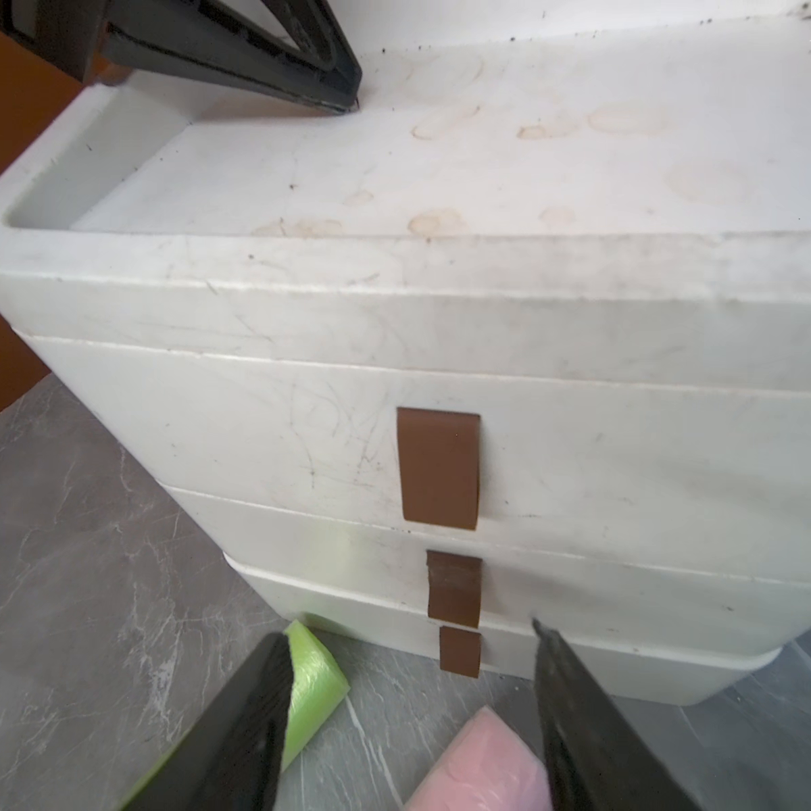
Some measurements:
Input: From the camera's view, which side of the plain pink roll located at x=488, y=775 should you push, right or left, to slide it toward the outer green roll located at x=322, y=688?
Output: Right.
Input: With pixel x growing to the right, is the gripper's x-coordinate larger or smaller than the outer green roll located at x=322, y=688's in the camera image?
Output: Larger.
